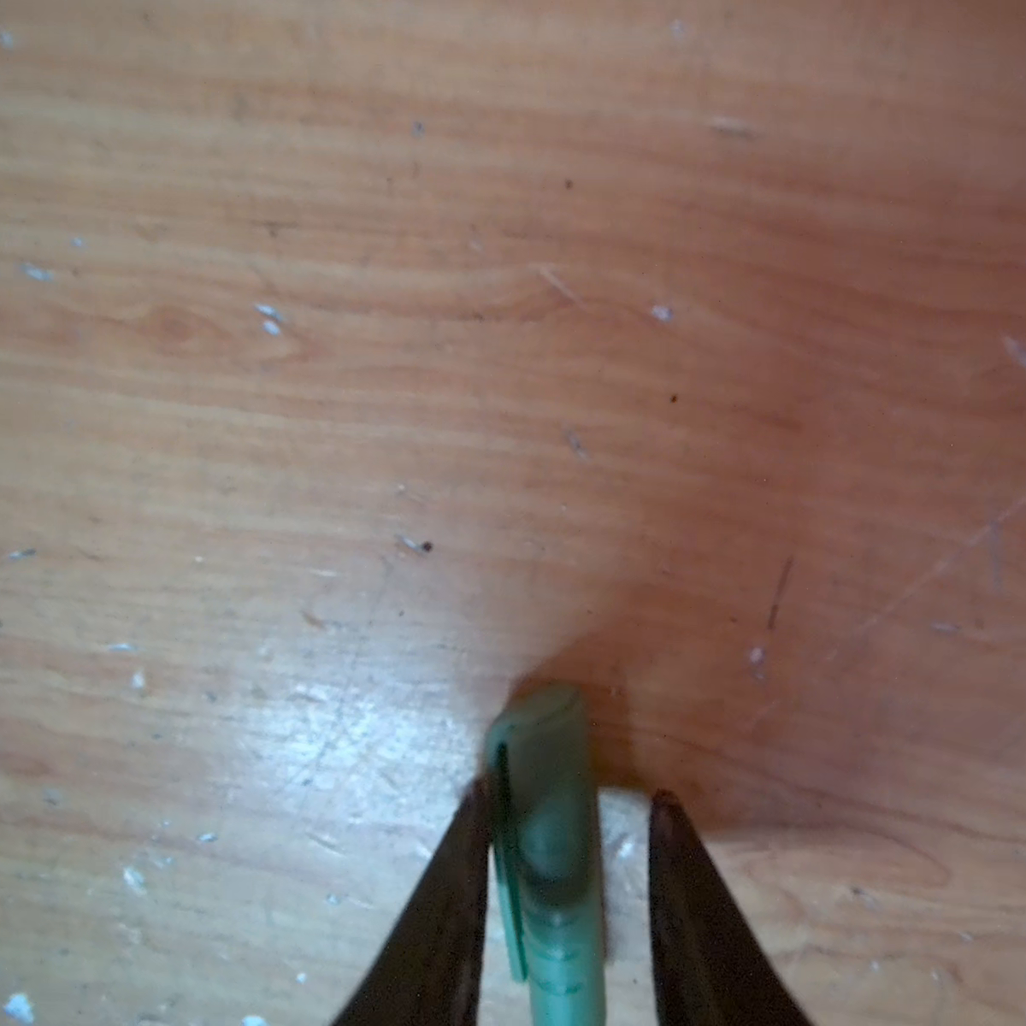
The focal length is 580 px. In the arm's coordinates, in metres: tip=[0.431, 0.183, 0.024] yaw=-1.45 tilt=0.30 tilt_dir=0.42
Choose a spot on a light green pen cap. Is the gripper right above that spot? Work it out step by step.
Light green pen cap: pixel (545, 831)
Where the gripper would land: (562, 825)
Offset right in the picture ≈ -0.003 m
Offset up in the picture ≈ 0.000 m
Picture right, in the arm's axes = (cos(yaw), sin(yaw)) = (cos(-1.45), sin(-1.45)) = (0.121, -0.993)
Picture up, in the arm's axes = (-sin(yaw), cos(yaw)) = (0.993, 0.121)
Move = offset right × picture right + offset up × picture up = -0.003 × (0.121, -0.993) + 0.000 × (0.993, 0.121) = (0.000, 0.003) m
New position = tip + move = (0.431, 0.183) + (0.000, 0.003) = (0.431, 0.186) m
Distance to move = √(0.000² + 0.003²) = 0.003 m
Lined up (within 0.02 m)? 0.003 < 0.02, so yes
